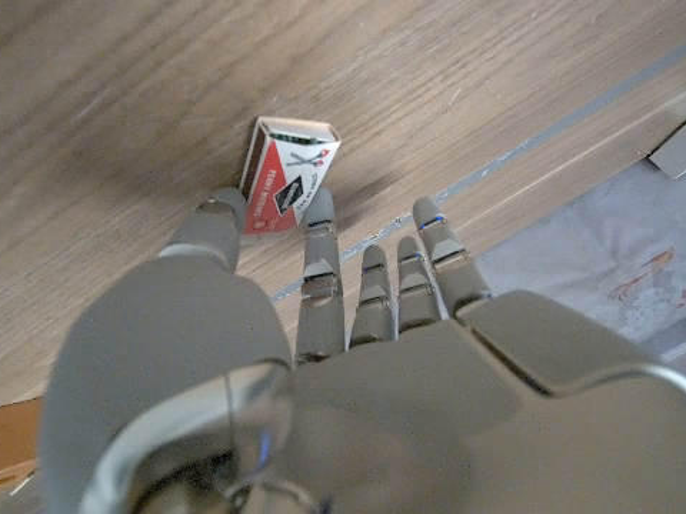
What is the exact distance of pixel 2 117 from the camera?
0.268 ft

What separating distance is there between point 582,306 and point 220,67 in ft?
1.743

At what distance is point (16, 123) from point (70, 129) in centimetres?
1.3

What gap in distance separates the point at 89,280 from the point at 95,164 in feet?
0.216

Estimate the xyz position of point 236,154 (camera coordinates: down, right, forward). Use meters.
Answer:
(-0.040, -0.046, 0.132)

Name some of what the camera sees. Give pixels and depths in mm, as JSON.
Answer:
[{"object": "match box", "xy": [290, 176], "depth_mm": 139}, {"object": "wooden table", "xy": [37, 130], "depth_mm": 88}]

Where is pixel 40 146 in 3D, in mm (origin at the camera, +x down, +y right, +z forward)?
(-32, -94, 91)

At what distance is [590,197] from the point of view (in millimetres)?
525

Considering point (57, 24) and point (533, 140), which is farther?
point (533, 140)

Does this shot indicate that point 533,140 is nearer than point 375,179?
No

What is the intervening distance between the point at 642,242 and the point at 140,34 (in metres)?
0.628

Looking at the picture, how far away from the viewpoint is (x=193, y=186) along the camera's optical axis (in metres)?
0.132

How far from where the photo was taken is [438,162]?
0.220m

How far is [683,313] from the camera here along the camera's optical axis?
448mm

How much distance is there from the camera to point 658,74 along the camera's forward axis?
0.290 metres

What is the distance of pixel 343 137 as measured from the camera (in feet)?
0.515

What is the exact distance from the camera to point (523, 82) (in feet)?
0.653

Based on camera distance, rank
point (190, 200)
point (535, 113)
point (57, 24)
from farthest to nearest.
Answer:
point (535, 113) → point (190, 200) → point (57, 24)
